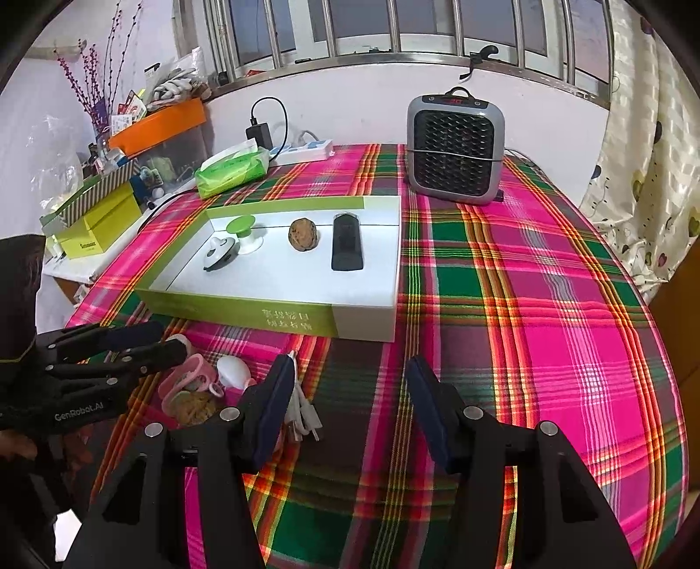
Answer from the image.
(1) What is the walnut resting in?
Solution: The walnut is in the shallow white box lid with green sides.
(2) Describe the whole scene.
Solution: A table covered with a bright plaid cloth stands by a barred window, with a patterned curtain on the right and a cluttered side surface on the left. A shallow open box with a few small items sits on the table, and a grey heater stands near the back. Black gripper jaws reach in from the bottom, and another black gripper is at the left near a cluster of small objects.
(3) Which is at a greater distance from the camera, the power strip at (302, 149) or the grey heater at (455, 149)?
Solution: The power strip.
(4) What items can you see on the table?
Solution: The table holds a shallow green and white box with a few small items in it, a grey heater, a green tissue pack, a power strip with a charger, a bundled white cable and some small pink, white and brown objects.
